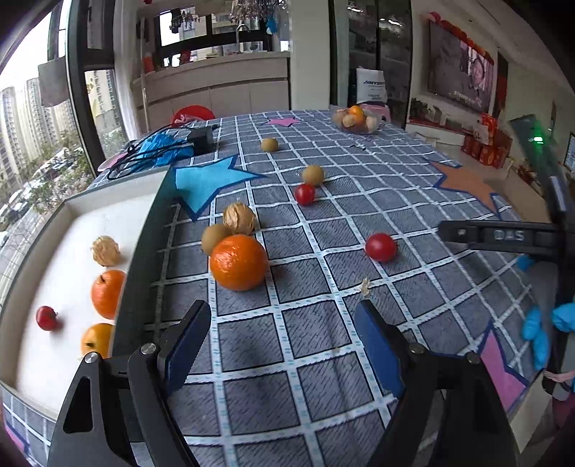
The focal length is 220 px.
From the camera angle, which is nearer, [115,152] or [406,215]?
[406,215]

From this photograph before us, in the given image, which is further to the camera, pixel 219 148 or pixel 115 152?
pixel 115 152

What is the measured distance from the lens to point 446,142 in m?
2.08

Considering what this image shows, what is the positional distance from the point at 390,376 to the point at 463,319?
114 millimetres

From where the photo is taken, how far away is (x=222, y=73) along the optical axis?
114.2cm

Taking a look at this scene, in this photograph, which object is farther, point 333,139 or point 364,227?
point 333,139

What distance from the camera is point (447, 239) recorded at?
0.507 feet

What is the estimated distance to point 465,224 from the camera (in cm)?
12.8

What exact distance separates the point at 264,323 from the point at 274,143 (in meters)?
0.29

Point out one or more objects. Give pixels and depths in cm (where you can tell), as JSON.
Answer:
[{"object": "large orange", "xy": [238, 262], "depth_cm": 13.3}, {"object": "white tray", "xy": [143, 230], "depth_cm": 15.6}, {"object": "brown fruit", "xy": [213, 238], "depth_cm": 16.1}, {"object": "husked fruit", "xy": [238, 217], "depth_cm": 18.0}, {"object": "adapter", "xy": [202, 140], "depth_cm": 33.8}, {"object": "red tomato", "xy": [47, 317]}]

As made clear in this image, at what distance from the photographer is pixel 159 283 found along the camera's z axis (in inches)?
6.16

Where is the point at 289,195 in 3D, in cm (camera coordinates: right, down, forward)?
(0.8, -5.4, 23.7)

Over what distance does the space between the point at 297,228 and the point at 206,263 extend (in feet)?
0.28

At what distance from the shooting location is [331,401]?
0.309 feet

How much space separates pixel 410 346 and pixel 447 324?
87 millimetres

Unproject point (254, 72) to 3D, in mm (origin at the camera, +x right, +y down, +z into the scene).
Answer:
(-195, -1214, 1193)

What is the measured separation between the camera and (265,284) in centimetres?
15.4

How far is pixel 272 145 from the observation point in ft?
1.08
